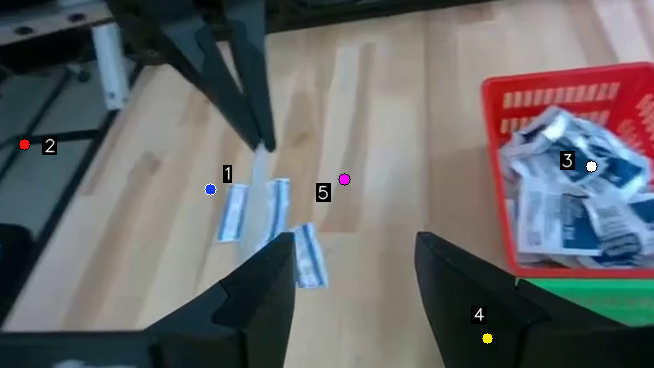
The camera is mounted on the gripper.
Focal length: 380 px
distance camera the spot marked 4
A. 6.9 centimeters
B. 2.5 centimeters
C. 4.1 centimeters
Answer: A. 6.9 centimeters
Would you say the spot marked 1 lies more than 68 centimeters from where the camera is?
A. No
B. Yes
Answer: A. No
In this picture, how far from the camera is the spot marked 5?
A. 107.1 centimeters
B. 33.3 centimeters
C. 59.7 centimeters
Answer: B. 33.3 centimeters
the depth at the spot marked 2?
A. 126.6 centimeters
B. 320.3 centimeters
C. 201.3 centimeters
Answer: C. 201.3 centimeters
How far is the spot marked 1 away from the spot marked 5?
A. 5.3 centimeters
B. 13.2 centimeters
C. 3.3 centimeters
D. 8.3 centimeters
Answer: B. 13.2 centimeters
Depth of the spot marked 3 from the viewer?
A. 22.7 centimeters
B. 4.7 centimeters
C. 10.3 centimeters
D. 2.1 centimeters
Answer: A. 22.7 centimeters
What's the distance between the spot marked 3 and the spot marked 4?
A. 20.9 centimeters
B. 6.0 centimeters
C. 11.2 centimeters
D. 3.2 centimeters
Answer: A. 20.9 centimeters
